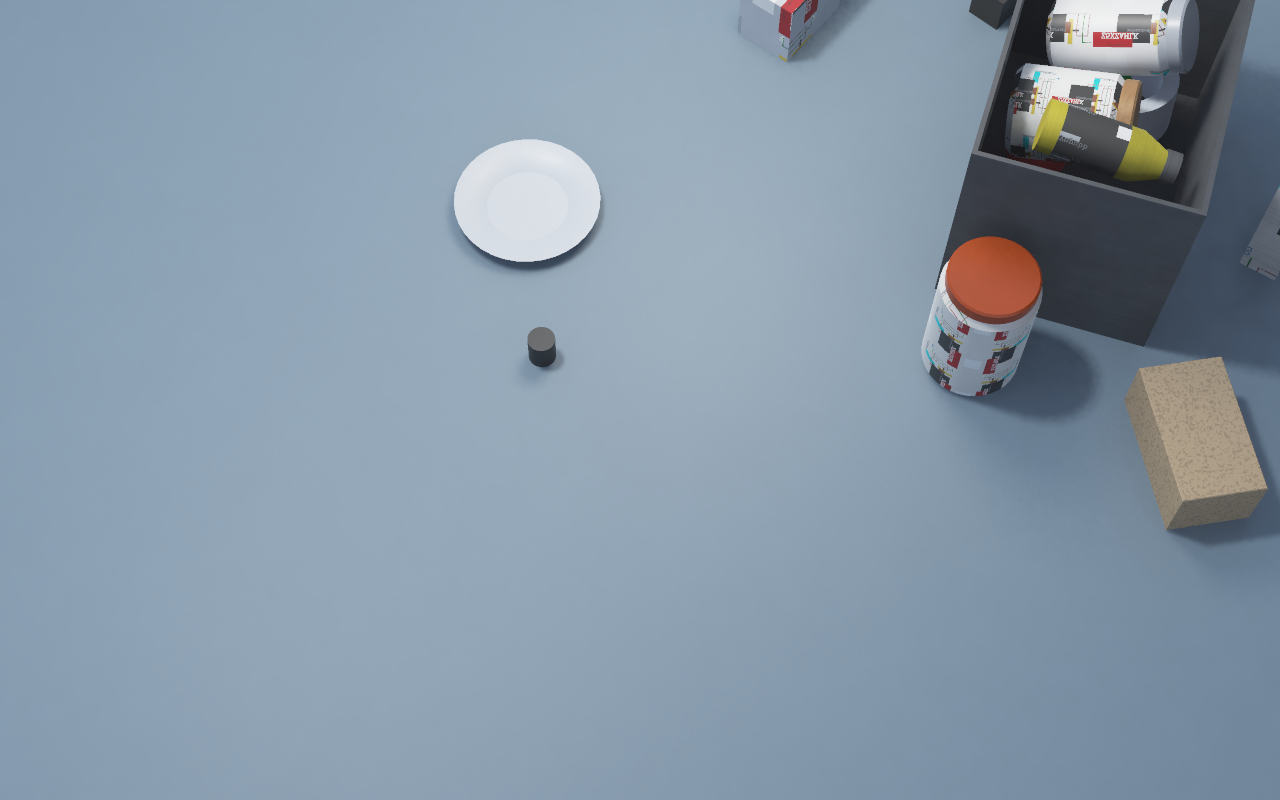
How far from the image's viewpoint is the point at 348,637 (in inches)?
65.94

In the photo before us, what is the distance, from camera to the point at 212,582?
5.570ft

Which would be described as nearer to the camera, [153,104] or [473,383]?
[473,383]

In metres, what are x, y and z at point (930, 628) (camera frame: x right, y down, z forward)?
(0.250, 0.197, 1.683)

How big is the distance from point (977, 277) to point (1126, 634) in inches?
13.09

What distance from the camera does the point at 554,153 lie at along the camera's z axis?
6.224 ft

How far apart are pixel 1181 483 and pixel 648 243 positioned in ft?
1.771

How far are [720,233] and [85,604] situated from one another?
26.54 inches

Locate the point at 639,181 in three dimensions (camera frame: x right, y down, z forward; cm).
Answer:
(0.0, -21.2, 189.8)

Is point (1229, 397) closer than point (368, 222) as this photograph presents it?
Yes

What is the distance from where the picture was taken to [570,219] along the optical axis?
1867 millimetres

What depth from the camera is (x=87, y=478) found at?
1744 mm

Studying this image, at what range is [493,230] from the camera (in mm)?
1862

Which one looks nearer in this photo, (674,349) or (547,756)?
(547,756)

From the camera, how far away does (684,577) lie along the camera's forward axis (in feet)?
5.588

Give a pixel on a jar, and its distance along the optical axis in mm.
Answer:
[1123, 36], 1749 mm

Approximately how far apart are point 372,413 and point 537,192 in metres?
0.279

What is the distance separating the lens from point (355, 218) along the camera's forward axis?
1.875 metres
